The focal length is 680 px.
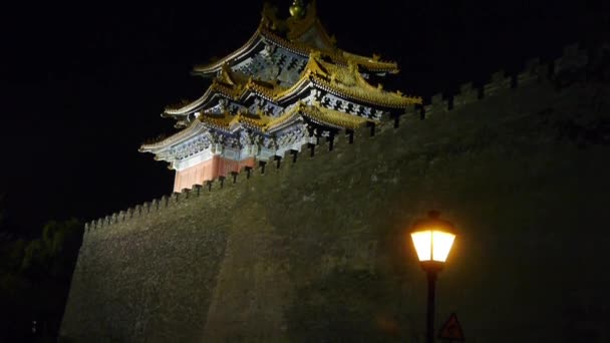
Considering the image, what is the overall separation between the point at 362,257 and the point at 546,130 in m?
4.30

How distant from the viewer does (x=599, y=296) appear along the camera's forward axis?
8625 millimetres

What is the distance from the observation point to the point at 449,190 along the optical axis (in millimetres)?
11445

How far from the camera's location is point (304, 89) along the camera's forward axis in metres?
21.2

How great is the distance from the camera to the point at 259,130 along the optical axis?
74.5 ft

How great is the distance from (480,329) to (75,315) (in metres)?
18.6

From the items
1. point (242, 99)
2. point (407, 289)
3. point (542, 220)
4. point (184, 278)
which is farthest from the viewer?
point (242, 99)

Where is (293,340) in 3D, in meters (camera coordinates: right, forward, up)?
(-0.23, 13.55, -3.39)

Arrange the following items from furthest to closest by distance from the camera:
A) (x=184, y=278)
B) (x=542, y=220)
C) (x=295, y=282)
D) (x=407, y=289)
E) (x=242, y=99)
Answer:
1. (x=242, y=99)
2. (x=184, y=278)
3. (x=295, y=282)
4. (x=407, y=289)
5. (x=542, y=220)

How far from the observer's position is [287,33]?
25719mm

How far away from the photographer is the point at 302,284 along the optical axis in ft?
45.9

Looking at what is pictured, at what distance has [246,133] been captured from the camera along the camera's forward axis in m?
23.1

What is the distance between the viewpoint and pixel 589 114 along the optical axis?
9562 millimetres

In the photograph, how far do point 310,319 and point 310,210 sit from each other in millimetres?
2487

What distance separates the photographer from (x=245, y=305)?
50.8 feet

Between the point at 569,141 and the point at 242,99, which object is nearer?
the point at 569,141

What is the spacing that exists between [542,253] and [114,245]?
56.4 feet

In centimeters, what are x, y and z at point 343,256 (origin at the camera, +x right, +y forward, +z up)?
(76, 1323, -166)

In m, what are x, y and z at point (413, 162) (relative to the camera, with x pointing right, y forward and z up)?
(1.99, 12.38, 0.16)

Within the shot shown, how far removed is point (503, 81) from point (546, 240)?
288 cm

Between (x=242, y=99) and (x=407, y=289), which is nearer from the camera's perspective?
(x=407, y=289)

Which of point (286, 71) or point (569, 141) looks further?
point (286, 71)

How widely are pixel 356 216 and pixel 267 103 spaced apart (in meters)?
10.9
